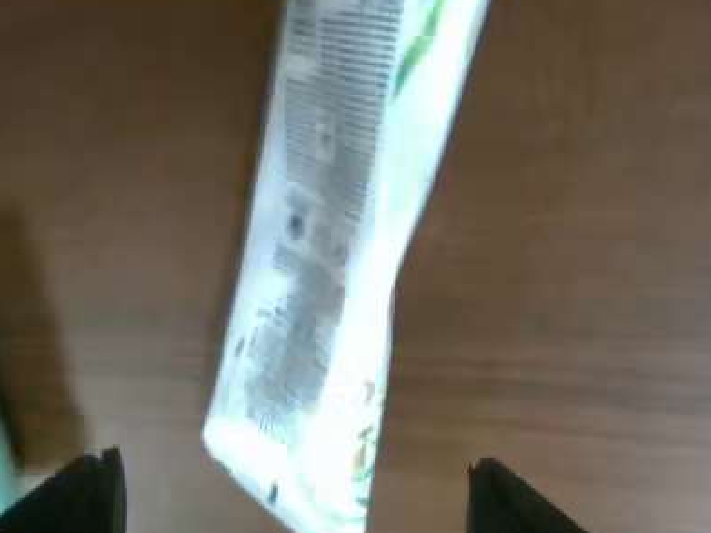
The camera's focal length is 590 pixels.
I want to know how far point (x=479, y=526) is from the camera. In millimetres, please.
84 millimetres
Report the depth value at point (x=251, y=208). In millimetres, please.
203 millimetres
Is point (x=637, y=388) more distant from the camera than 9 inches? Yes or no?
no
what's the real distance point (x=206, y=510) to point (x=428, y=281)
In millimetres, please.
137 millimetres
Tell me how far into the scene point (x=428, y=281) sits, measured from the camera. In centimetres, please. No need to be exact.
20 centimetres
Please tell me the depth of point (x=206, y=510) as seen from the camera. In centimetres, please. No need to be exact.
24 centimetres
